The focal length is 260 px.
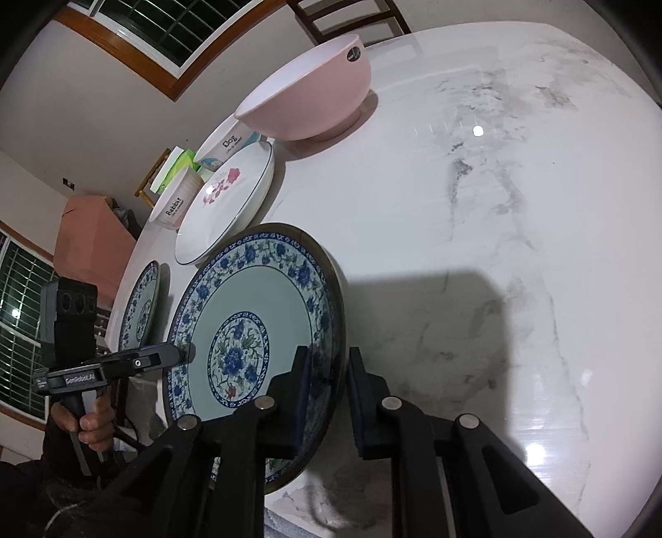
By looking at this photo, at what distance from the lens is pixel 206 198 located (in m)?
0.315

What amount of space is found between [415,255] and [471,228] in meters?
0.036

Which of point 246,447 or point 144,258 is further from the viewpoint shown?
point 144,258

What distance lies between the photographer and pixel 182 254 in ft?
0.866

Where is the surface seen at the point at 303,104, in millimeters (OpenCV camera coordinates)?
(-18, -144, 163)

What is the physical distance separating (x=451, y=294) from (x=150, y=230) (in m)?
0.777

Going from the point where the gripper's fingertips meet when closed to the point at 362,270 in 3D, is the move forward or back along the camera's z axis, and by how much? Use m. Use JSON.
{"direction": "forward", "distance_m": 0.019}

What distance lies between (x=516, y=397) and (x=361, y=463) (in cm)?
7.9

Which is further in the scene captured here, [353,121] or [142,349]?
[353,121]

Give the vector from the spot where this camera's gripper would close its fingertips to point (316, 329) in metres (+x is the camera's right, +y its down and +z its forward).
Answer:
(-0.007, -0.014, 0.005)

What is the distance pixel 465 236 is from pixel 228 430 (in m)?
0.137

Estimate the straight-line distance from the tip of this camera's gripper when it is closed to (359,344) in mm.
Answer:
17

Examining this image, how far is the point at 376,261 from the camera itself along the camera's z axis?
0.146 metres

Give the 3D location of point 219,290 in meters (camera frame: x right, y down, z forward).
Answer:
(-0.093, 0.004, 0.208)

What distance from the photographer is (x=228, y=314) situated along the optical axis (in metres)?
0.193

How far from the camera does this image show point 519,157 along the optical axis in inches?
4.43

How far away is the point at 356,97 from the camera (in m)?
0.176

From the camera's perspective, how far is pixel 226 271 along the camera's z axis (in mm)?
207

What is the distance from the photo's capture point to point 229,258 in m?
0.206

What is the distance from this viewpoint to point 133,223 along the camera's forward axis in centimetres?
204.9

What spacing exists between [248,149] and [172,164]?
37.8 cm

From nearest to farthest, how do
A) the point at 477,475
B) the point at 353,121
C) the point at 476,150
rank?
the point at 477,475 → the point at 476,150 → the point at 353,121

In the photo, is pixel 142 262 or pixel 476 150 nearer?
pixel 476 150

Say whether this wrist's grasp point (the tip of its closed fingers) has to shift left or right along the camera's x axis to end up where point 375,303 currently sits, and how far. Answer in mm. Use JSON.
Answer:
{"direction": "right", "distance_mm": 25}

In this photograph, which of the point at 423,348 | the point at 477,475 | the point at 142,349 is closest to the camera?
the point at 477,475

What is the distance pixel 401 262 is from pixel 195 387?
0.188 m

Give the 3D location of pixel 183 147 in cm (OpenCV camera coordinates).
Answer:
(-92.9, -90.0, 127.5)
